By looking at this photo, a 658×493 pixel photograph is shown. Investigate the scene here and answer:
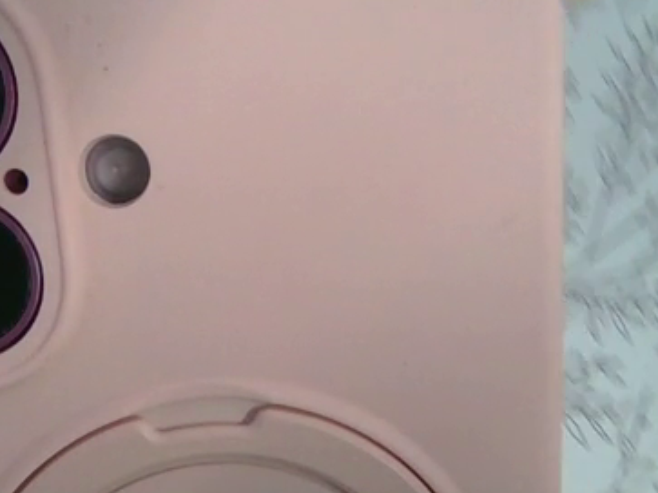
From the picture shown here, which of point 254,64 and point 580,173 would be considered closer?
point 254,64

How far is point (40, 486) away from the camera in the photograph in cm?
7.2

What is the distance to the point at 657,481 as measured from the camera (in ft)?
0.691

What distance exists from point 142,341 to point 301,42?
31 mm

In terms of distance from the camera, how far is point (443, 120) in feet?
0.250

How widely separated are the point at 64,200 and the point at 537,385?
1.95 inches

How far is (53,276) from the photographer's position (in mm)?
71

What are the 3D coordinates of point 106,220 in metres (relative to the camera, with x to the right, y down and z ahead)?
(-0.021, -0.002, 0.071)

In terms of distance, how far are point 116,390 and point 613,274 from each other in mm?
171

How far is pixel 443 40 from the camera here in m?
0.075

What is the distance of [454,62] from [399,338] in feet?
0.086

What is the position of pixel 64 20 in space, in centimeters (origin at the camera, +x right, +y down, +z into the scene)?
(-2.4, -2.0, 6.9)

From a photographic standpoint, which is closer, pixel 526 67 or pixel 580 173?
pixel 526 67

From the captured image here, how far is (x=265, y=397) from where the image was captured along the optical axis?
0.248 ft

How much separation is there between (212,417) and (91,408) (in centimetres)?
1.2

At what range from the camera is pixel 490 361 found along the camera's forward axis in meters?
0.079

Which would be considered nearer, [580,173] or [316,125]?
[316,125]

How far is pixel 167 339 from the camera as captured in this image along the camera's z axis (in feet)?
0.241

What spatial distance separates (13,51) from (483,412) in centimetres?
5.6

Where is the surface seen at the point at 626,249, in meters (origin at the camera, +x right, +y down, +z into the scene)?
(0.076, 0.001, 0.218)

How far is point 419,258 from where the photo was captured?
0.253 feet
